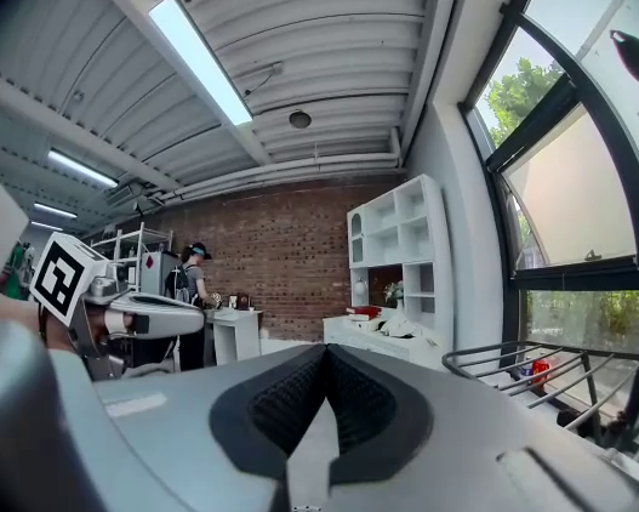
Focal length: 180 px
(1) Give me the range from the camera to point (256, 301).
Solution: 8.0 ft
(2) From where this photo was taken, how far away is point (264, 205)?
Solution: 8.5 ft
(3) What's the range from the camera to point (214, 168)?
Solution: 8.6 ft
